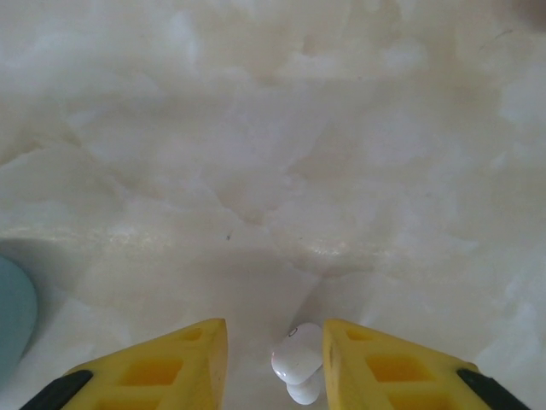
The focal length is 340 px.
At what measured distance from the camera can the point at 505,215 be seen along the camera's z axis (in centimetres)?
13.0

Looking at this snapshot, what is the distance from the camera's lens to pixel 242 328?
0.121 metres

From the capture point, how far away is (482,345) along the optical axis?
13.1 cm

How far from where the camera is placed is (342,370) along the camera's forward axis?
2.78 inches

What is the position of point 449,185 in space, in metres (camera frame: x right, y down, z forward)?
(0.067, -0.009, 0.127)

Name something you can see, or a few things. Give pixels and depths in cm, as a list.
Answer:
- white earbud (296, 360): 11.9 cm

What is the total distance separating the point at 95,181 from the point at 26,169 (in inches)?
0.90

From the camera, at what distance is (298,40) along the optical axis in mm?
120

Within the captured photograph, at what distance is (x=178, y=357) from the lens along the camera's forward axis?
0.070 m

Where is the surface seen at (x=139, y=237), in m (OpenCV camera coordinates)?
(-0.047, 0.010, 0.117)

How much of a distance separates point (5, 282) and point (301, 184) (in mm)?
97

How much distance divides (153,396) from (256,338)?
6.8 cm

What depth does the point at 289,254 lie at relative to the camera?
0.122 metres

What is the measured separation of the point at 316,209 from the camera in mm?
123

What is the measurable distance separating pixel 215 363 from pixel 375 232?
7.5 cm
